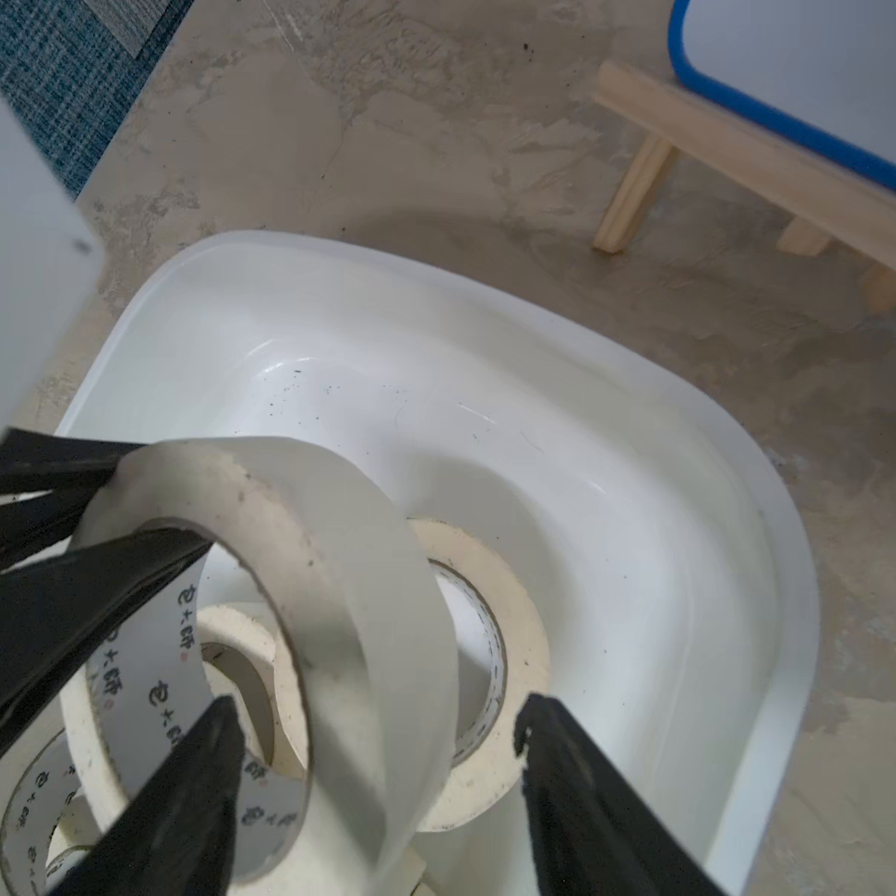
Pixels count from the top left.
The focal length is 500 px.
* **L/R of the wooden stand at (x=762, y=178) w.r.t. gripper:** right
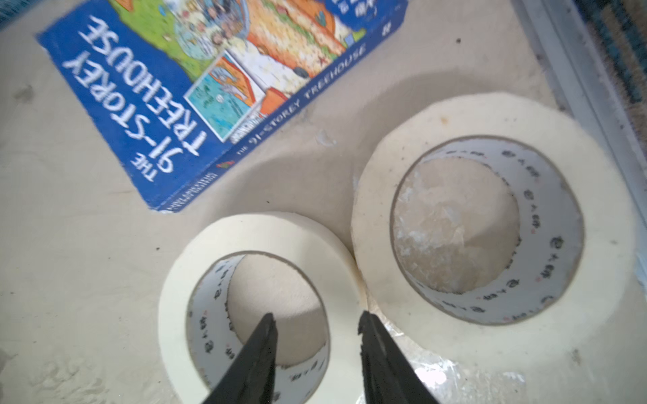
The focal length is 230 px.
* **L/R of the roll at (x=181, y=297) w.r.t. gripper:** left
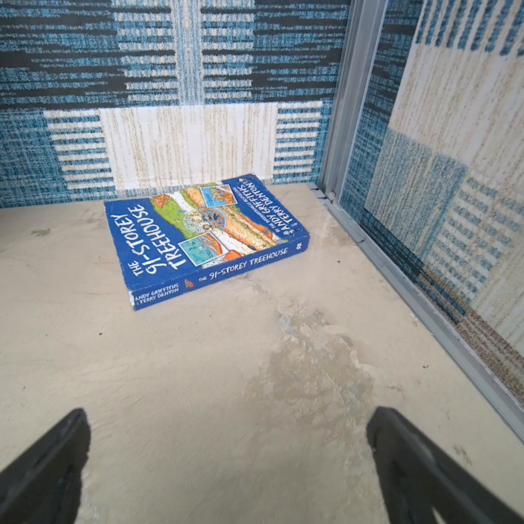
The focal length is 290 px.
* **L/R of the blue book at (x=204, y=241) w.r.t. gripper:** left
